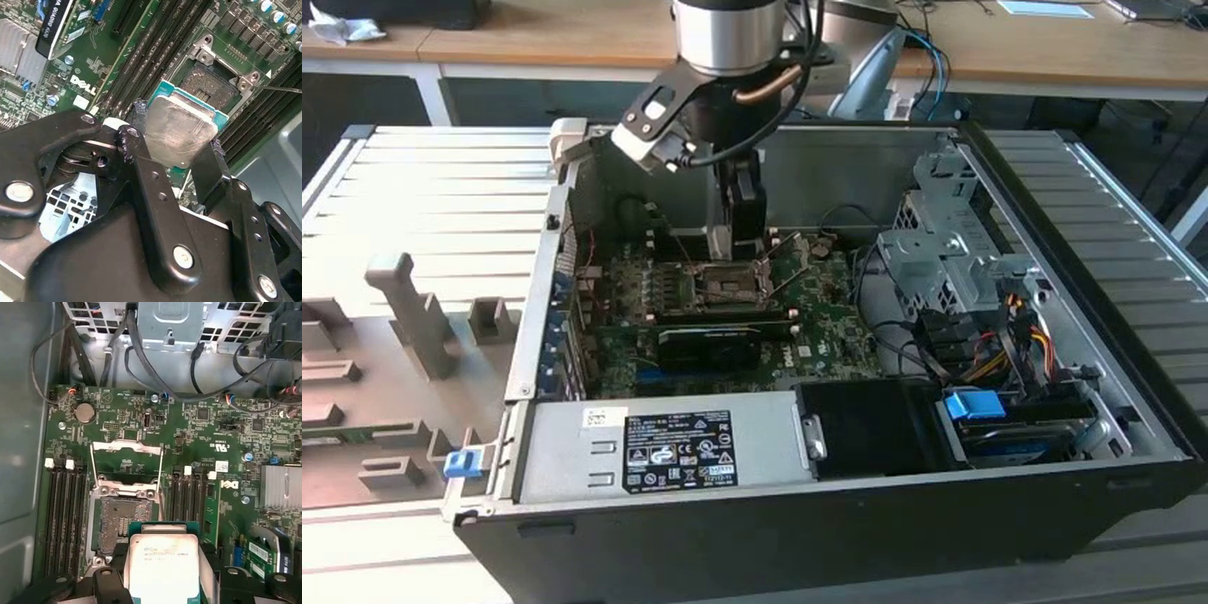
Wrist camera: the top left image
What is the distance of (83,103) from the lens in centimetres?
25.1

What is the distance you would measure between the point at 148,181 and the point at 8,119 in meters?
0.242

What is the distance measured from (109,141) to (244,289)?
2.87 inches

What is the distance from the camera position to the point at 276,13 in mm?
189

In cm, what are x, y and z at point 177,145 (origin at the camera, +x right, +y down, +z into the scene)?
(1.6, -0.4, 15.0)

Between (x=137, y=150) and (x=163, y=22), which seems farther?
(x=163, y=22)

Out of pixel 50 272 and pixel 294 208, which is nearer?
pixel 50 272

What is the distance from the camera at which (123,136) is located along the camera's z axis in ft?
0.349

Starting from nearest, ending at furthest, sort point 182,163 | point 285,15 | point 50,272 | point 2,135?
point 50,272, point 2,135, point 182,163, point 285,15

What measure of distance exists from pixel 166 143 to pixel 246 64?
0.413 feet

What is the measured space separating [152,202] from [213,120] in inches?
3.33

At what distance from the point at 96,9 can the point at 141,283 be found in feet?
0.625

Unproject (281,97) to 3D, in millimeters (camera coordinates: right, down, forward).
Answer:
(126, -51, 235)

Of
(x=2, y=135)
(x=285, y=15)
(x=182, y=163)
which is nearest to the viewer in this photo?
(x=2, y=135)

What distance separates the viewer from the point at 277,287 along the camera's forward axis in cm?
6.7

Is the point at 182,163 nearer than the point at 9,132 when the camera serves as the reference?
No

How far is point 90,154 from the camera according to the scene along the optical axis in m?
0.104

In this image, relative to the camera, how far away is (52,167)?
0.089 m

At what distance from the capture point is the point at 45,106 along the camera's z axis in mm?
255

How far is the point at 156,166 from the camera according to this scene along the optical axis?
0.300ft

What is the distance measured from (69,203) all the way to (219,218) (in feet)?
0.871

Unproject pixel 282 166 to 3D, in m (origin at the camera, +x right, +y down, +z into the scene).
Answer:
(0.124, 0.015, 0.232)

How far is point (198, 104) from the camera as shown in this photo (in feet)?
0.456
